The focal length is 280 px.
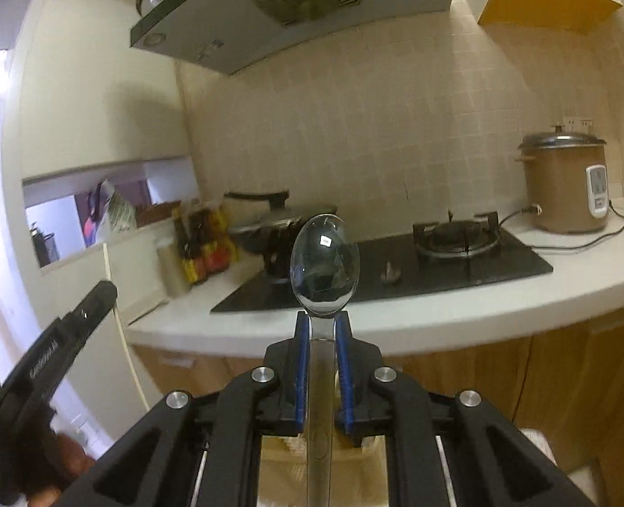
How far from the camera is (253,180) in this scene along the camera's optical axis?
1037 millimetres

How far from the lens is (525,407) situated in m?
0.366

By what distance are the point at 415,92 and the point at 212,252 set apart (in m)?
0.906

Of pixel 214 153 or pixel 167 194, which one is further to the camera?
pixel 167 194

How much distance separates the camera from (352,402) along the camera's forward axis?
0.073 m

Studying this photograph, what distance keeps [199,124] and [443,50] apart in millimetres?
999

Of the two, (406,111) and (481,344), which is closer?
(481,344)

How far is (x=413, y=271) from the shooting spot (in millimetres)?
536

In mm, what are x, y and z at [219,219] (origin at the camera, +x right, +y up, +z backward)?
(-373, 135, -1064)

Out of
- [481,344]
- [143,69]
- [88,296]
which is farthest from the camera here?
[143,69]

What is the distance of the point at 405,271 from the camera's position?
0.546 meters

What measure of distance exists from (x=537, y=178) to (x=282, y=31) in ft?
3.041

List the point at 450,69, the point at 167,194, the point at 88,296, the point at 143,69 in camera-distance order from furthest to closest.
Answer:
the point at 167,194 → the point at 143,69 → the point at 450,69 → the point at 88,296

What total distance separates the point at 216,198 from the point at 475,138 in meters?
1.023

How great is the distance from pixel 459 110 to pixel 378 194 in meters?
0.413

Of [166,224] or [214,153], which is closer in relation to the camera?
[166,224]

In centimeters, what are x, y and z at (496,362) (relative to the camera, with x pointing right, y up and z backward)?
(30.5, -18.3, -36.0)

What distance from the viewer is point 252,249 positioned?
2.314ft

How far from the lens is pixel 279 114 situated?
3.024 feet

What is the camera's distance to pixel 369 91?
80.3 centimetres

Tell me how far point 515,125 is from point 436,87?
30.3cm

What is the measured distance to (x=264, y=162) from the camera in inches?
39.36

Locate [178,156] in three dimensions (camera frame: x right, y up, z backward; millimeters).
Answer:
(-565, 409, -1020)
